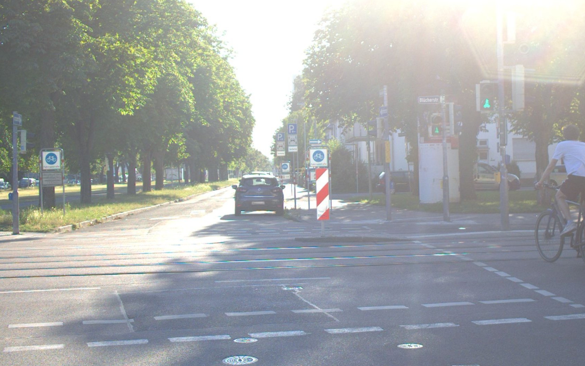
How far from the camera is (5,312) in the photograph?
12683 mm

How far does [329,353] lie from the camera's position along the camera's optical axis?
9799 millimetres

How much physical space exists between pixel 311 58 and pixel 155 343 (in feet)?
144

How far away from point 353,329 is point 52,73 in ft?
87.6

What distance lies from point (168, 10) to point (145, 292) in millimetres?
38314

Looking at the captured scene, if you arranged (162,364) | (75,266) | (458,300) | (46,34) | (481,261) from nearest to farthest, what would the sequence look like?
(162,364)
(458,300)
(481,261)
(75,266)
(46,34)

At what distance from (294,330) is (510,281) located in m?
4.44

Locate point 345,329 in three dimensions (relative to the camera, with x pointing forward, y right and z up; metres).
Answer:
(11.02, 0.49, -1.35)

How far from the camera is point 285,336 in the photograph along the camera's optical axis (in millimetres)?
10578

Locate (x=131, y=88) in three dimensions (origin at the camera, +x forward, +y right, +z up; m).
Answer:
(54.18, -7.34, 4.28)

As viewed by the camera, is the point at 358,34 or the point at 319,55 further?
the point at 319,55

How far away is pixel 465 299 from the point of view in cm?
1292

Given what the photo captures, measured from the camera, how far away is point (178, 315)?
1207cm

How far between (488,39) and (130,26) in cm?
1438

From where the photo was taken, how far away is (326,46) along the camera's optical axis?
179 feet

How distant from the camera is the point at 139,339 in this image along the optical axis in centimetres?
1055

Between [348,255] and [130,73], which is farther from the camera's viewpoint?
[130,73]

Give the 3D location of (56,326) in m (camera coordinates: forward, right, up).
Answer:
(11.56, -2.29, -1.38)

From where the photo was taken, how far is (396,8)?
4206cm

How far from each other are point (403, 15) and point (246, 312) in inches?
1230

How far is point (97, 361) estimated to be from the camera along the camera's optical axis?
31.1 ft

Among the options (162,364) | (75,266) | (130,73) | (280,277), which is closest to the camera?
(162,364)

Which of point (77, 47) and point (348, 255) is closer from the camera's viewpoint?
point (348, 255)
